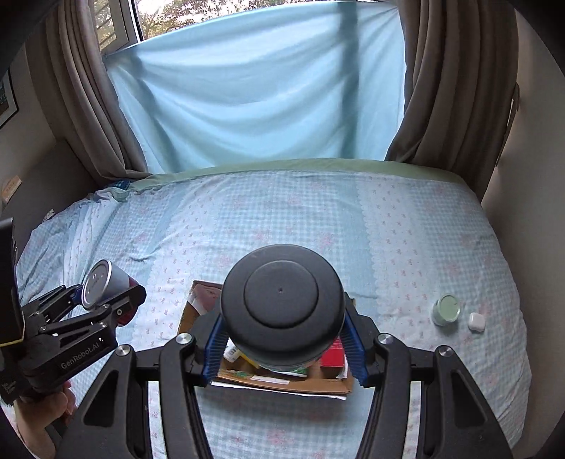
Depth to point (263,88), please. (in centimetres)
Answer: 71.6 centimetres
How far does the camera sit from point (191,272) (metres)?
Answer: 0.536 metres
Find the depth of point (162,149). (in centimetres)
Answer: 97.7 centimetres
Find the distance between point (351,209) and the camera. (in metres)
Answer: 0.589 metres
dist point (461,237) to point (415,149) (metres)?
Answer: 0.382 metres
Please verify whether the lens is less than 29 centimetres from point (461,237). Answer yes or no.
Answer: no
